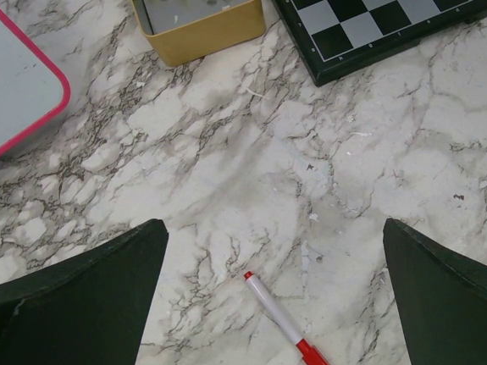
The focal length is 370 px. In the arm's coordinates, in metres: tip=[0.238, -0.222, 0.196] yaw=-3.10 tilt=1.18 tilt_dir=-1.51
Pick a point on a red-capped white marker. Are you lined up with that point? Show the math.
Red-capped white marker: at (316, 362)
Where the gripper would land if it went straight down: (293, 263)
Offset right in the picture ≈ 0.018 m
Offset up in the picture ≈ -0.079 m
Picture right, in the arm's axes = (cos(yaw), sin(yaw)) = (cos(-3.10), sin(-3.10)) = (-0.999, -0.042)
Picture up, in the arm's axes = (-sin(yaw), cos(yaw)) = (0.042, -0.999)
Move = offset right × picture right + offset up × picture up = 0.018 × (-0.999, -0.042) + (-0.079) × (0.042, -0.999) = (-0.021, 0.078) m
Goal = tip + move = (0.238, -0.222) + (-0.021, 0.078) = (0.217, -0.144) m
Length of the move = √((-0.021)² + 0.078²) = 0.081 m
Lined up (within 0.02 m)? 0.081 ≥ 0.02, so no
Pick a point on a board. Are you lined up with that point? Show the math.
Board: at (358, 15)
Where the gripper would land if it went straight down: (293, 263)
Offset right in the picture ≈ 0.069 m
Offset up in the picture ≈ 0.237 m
Picture right, in the arm's axes = (cos(yaw), sin(yaw)) = (cos(-3.10), sin(-3.10)) = (-0.999, -0.042)
Picture up, in the arm's axes = (-sin(yaw), cos(yaw)) = (0.042, -0.999)
Move = offset right × picture right + offset up × picture up = 0.069 × (-0.999, -0.042) + 0.237 × (0.042, -0.999) = (-0.059, -0.240) m
Goal = tip + move = (0.238, -0.222) + (-0.059, -0.240) = (0.179, -0.462) m
Length of the move = √((-0.059)² + (-0.240)²) = 0.247 m
Lined up (within 0.02 m)? 0.247 ≥ 0.02, so no
